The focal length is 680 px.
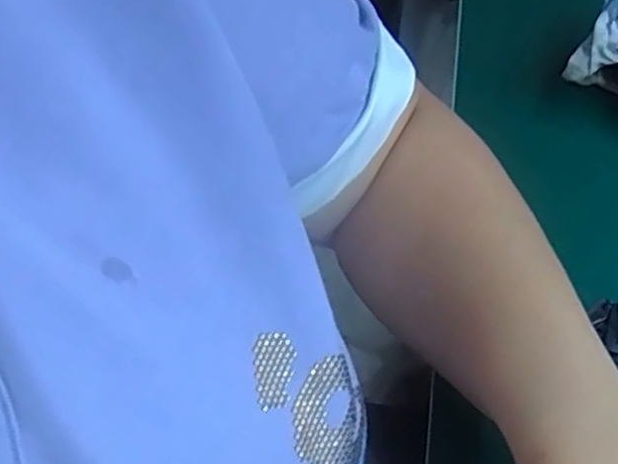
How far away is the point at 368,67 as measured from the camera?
30.1cm

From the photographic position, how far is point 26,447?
0.178 m

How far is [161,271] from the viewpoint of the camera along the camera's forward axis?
8.16 inches

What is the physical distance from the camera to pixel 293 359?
227 mm

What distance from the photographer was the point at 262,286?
22.2 centimetres

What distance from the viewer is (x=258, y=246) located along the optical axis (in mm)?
223

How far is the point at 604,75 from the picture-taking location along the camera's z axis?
1.416ft

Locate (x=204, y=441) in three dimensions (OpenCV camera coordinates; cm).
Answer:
(-2.8, 6.1, 20.3)

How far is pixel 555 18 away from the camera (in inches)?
26.55

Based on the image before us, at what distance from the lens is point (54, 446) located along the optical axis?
178mm

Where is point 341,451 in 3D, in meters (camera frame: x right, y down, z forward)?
(0.012, 0.076, 0.233)
